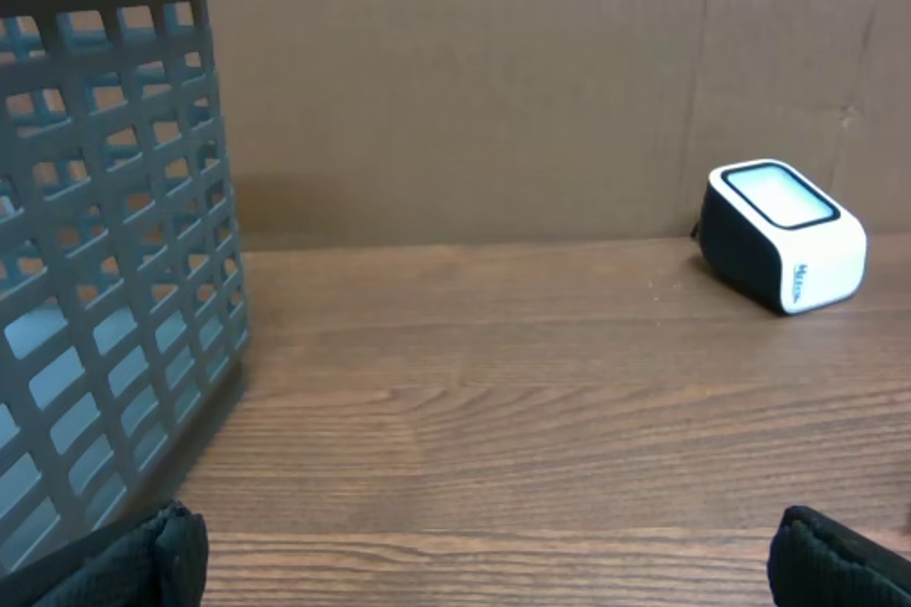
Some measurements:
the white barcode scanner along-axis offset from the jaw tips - 0.36m
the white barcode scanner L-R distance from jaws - right 0.24m
